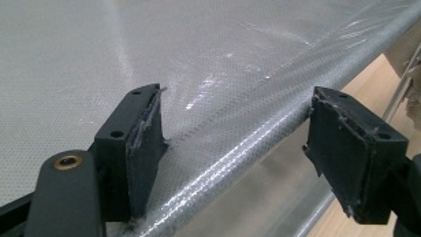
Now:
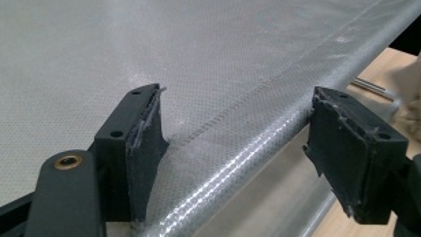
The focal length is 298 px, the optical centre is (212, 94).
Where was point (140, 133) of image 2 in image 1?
on the gripper
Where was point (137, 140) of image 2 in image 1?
on the gripper
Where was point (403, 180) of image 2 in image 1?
on the gripper
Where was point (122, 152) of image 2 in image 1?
on the gripper
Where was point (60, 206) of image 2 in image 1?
on the gripper
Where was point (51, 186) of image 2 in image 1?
on the gripper
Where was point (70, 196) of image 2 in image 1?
on the gripper
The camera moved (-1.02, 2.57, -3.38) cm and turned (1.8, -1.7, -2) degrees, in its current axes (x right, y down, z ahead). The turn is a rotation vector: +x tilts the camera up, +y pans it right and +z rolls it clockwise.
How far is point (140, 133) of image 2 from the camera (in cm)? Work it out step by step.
Same point in image 1: it moves with the camera, so can't triangulate
Estimated depth ≈ 7.9 cm
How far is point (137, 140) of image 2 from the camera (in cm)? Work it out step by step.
Same point in image 1: it moves with the camera, so can't triangulate
Estimated depth ≈ 7.7 cm
